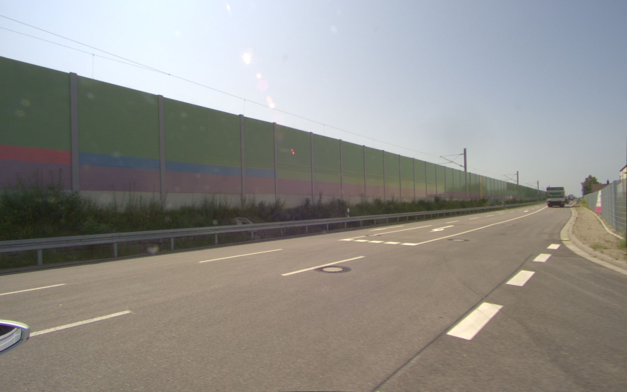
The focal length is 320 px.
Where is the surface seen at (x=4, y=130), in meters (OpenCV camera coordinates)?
(-11.03, -2.44, 11.43)

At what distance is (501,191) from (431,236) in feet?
247

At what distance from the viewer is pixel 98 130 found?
1364 cm

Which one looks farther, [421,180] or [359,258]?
[421,180]

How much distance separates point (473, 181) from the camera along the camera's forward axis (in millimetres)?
58655

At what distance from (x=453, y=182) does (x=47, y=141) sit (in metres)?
49.5

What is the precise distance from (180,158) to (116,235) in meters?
6.13

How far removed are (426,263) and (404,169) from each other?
2986 cm

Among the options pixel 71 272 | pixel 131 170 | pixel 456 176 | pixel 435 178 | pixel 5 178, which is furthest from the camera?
pixel 456 176

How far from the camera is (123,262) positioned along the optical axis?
31.6ft

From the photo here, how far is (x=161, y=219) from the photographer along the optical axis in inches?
587

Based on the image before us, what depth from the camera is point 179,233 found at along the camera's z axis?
508 inches

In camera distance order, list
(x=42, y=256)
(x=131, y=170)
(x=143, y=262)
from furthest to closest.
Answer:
(x=131, y=170), (x=42, y=256), (x=143, y=262)

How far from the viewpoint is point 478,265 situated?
7703mm

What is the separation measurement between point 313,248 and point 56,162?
1062cm

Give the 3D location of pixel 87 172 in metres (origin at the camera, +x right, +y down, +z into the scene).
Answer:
(-9.37, -1.16, 13.28)

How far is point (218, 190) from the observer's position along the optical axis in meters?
18.0

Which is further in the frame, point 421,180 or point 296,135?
point 421,180

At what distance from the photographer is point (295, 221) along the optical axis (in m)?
18.0

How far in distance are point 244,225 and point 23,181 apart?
27.3 feet

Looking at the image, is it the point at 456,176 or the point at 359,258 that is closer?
the point at 359,258

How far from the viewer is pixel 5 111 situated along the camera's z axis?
37.6 ft

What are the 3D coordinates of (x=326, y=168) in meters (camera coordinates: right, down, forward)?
(0.96, -2.58, 25.53)
